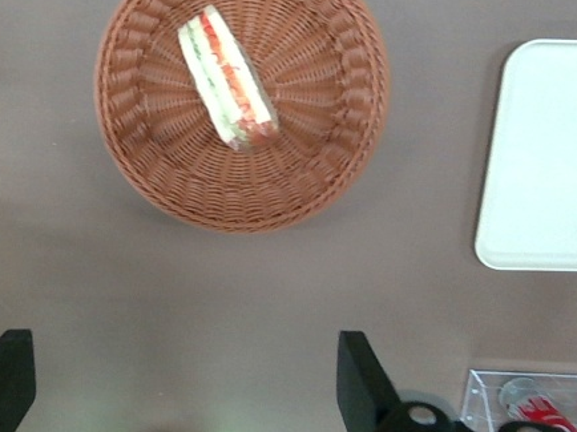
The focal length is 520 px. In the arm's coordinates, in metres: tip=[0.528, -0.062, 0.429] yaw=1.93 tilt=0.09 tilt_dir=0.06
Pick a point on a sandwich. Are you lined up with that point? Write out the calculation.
Sandwich: pixel (228, 79)
Where the gripper would land: (225, 123)
Offset right in the picture ≈ 0.006 m
Offset up in the picture ≈ 0.055 m
Picture right, in the arm's axes = (cos(yaw), sin(yaw)) = (cos(1.93), sin(1.93)) = (-0.352, 0.936)
Picture up, in the arm's axes = (-sin(yaw), cos(yaw)) = (-0.936, -0.352)
Move = offset right × picture right + offset up × picture up = 0.006 × (-0.352, 0.936) + 0.055 × (-0.936, -0.352) = (-0.054, -0.014) m
New position = tip + move = (0.528, -0.062) + (-0.054, -0.014) = (0.474, -0.076) m
Distance to move = √((-0.054)² + (-0.014)²) = 0.056 m
Lined up (within 0.02 m)? 0.056 ≥ 0.02, so no
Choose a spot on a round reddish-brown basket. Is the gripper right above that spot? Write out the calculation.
Round reddish-brown basket: pixel (137, 132)
Where the gripper would land: (225, 123)
Offset right in the picture ≈ -0.094 m
Offset up in the picture ≈ -0.005 m
Picture right, in the arm's axes = (cos(yaw), sin(yaw)) = (cos(1.93), sin(1.93)) = (-0.352, 0.936)
Picture up, in the arm's axes = (-sin(yaw), cos(yaw)) = (-0.936, -0.352)
Move = offset right × picture right + offset up × picture up = -0.094 × (-0.352, 0.936) + (-0.005) × (-0.936, -0.352) = (0.038, -0.086) m
New position = tip + move = (0.528, -0.062) + (0.038, -0.086) = (0.566, -0.148) m
Distance to move = √(0.038² + (-0.086)²) = 0.094 m
Lined up (within 0.02 m)? 0.094 ≥ 0.02, so no
